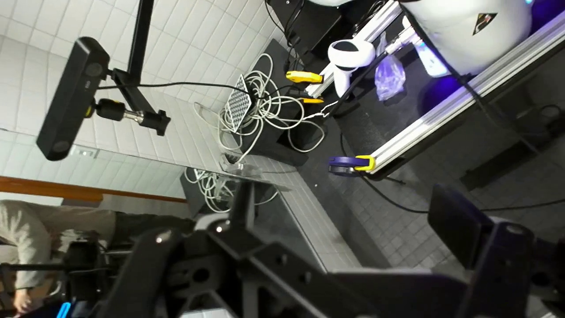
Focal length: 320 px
Estimate how far from the lens pixel <263, 264> is.
A: 8.7 cm
B: 14.7 cm
C: 25.0 cm
A

Roughly how far is pixel <477, 292> from pixel <138, 258> in the actual scene?
A: 5.9 cm
B: 9.1 cm
B

Does pixel <309, 201> sit beyond the 400 cm mark from the camera?
A: Yes
B: No
B

Say the depth of pixel <388, 160>.
A: 41.7 cm
B: 91.6 cm
C: 61.8 cm
C

hey which is further back, pixel <138, 258> or pixel <540, 149>
A: pixel <138, 258>
B: pixel <540, 149>
B

How much is the distance from pixel <388, 160> to pixel <263, 264>?
A: 57.0 cm
B: 31.1 cm
A

Along the viewing direction, how far away is pixel <165, 55>?
A: 107.6 cm
B: 242.8 cm
C: 161.7 cm
D: 364.6 cm
C

What's the z-distance of pixel <477, 292> from the camera?
A: 16.6 cm
B: 3.6 cm
C: 7.7 cm
D: 35.9 cm
C

